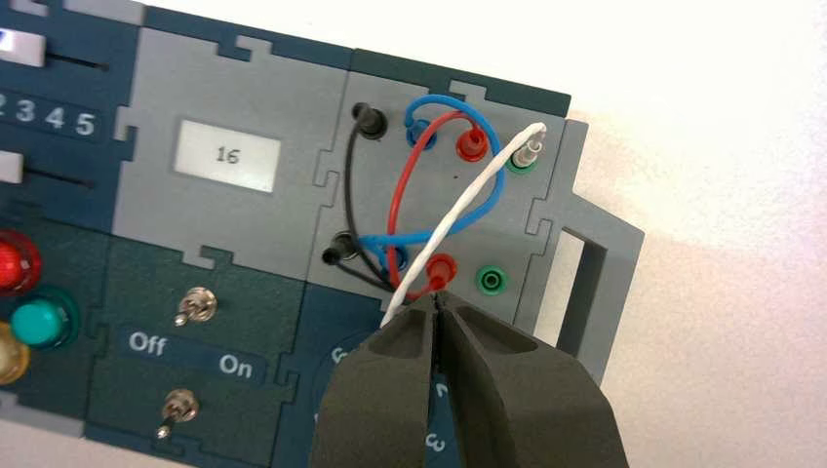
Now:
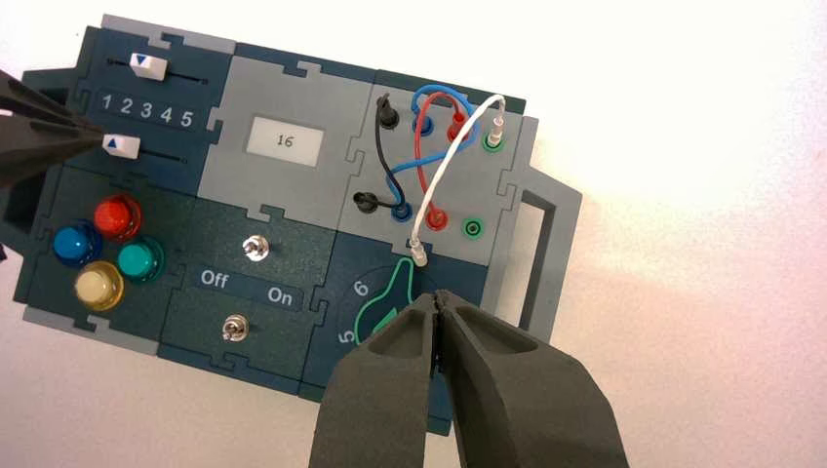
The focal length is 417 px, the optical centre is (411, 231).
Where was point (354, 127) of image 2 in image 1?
[323, 135]
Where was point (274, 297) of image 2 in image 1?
[228, 368]
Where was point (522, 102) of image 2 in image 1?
[565, 99]
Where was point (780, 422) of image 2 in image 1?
out of view
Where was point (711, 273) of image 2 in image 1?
[780, 299]
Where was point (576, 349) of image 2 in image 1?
[607, 388]
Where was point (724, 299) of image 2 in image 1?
[793, 331]
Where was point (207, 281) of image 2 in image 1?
[138, 346]
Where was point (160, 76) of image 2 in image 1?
[36, 60]
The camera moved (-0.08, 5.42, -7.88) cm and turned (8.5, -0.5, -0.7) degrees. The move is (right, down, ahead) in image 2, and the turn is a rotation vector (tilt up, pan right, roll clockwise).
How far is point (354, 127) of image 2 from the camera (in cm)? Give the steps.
Match in image 1: (323, 135)
Lens distortion: small
Corrected for the turn = (323, 135) rotated by (-8.5, 0.5, 0.7) degrees = (330, 198)
Disparity in y = 198 - 127 = 71 px
Pixels from centre = 198 - 231 = -33 px
Depth = (focal length * move down - pixels from centre * move ahead) / disparity = (417 * 5.42 - (-33) * (-7.88)) / 71 = (2260.14 - 260.04) / 71 = 2000.1 / 71 = 28.2 cm
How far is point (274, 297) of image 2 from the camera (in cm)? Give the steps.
Match in image 1: (228, 368)
Lens distortion: small
Corrected for the turn = (228, 368) rotated by (-8.5, 0.5, 0.7) degrees = (219, 437)
Disparity in y = 437 - 297 = 140 px
Pixels from centre = 437 - 231 = 206 px
Depth = (focal length * move down - pixels from centre * move ahead) / disparity = (417 * 5.42 - 206 * (-7.88)) / 140 = (2260.14 - (-1623.28)) / 140 = 3883.42 / 140 = 27.7 cm
